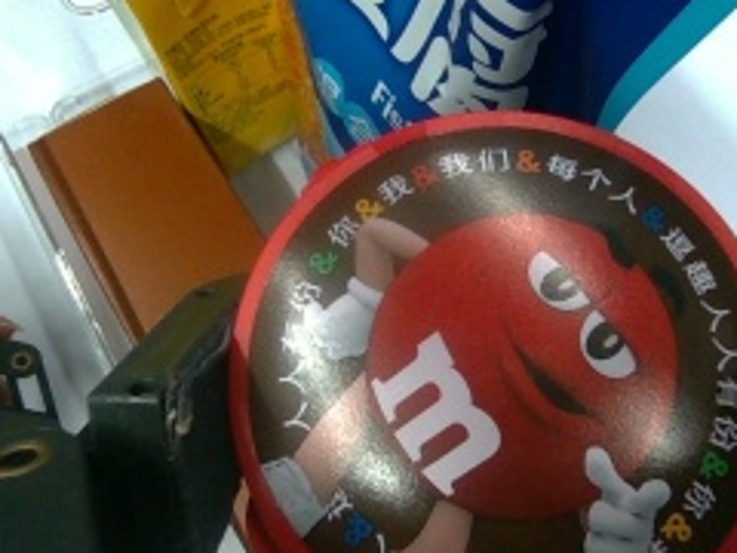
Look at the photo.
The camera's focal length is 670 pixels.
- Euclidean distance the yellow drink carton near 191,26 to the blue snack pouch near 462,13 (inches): 4.6
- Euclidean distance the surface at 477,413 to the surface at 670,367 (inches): 0.9
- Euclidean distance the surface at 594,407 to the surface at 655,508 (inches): 0.5
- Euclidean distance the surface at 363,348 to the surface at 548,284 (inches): 0.9
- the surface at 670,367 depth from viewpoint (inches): 3.1
